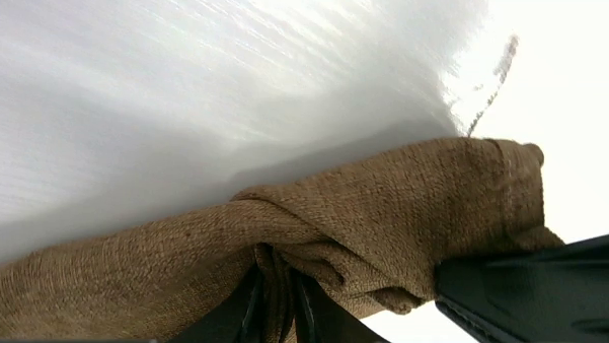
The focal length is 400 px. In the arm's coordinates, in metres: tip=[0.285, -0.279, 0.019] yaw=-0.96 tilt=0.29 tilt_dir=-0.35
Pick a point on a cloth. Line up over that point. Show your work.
Cloth: at (367, 226)
Going straight down, the gripper lands at: (276, 272)
Gap right in the picture: about 0.022 m
Gap up in the picture: about 0.035 m
Picture right, in the arm's axes = (cos(yaw), sin(yaw)) = (cos(-0.96), sin(-0.96)) = (0.574, -0.819)
Picture up, in the arm's axes = (-sin(yaw), cos(yaw)) = (0.819, 0.574)
Move = gap right * picture right + gap up * picture up = 0.022 * (0.574, -0.819) + 0.035 * (0.819, 0.574) = (0.041, 0.002) m
New position = tip + move = (0.285, -0.279) + (0.041, 0.002) = (0.326, -0.277) m
Distance to move = sqrt(0.041^2 + 0.002^2) = 0.041 m
Lined up before the move (within 0.02 m)? 0.041 >= 0.02, so no
